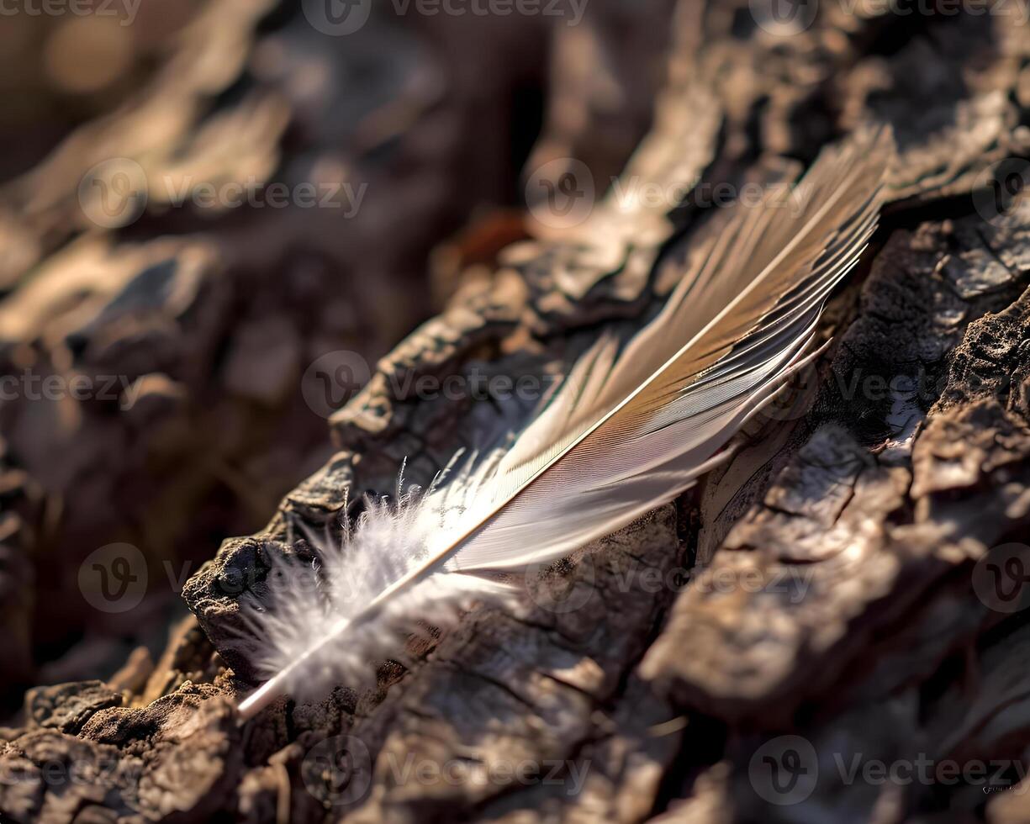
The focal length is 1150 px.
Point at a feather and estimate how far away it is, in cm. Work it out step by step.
Pixel: (594, 434)
Opposite edges: (244, 717), (893, 150)
Apparent span = sqrt((893 - 244)^2 + (717 - 150)^2) = 862 px
Physical span ≈ 8.5 cm
Distance from the camera = focal length * physical span / apparent span = 1150 * 8.5 / 862 = 11.3 cm
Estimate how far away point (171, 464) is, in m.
0.139
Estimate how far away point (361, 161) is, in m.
0.158
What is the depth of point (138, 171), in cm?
15.5
